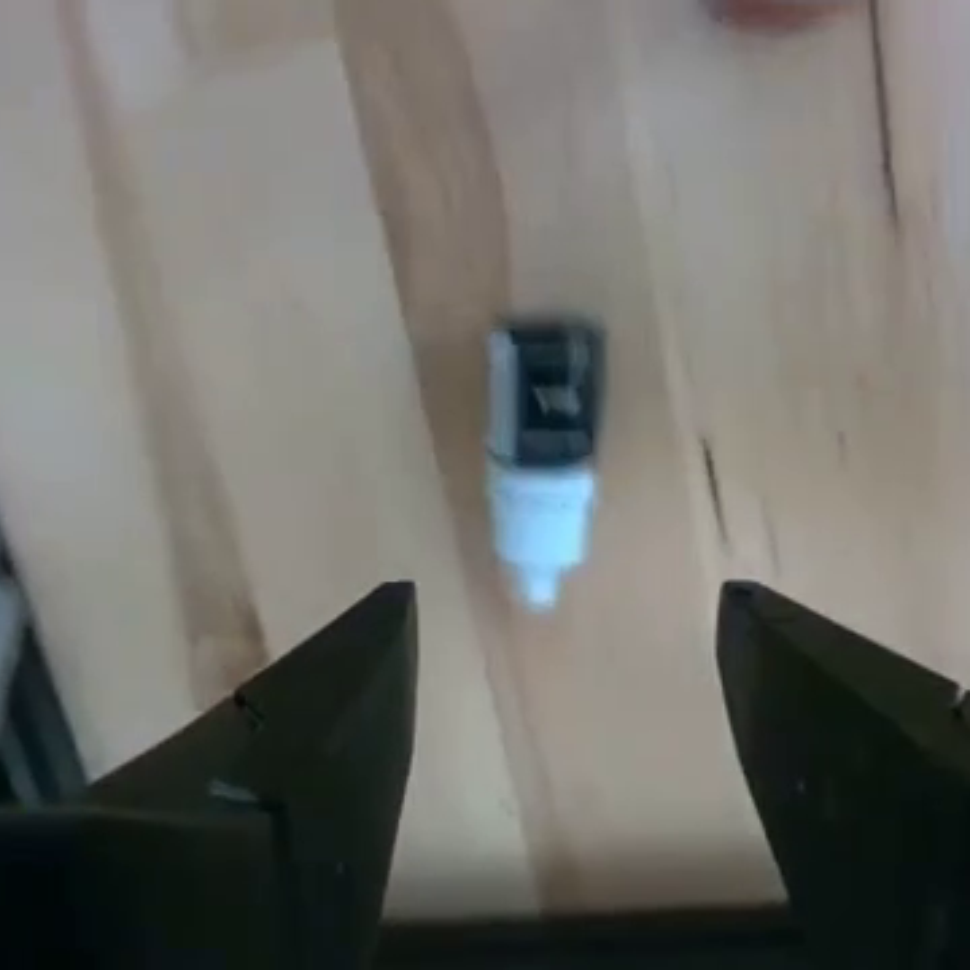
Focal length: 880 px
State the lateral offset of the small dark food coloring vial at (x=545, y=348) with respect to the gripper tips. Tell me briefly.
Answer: About 0.4 cm left, I think.
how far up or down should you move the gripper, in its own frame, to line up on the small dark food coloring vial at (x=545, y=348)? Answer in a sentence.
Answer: Shift 2.5 cm up.
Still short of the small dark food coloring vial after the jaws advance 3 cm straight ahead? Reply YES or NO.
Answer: YES
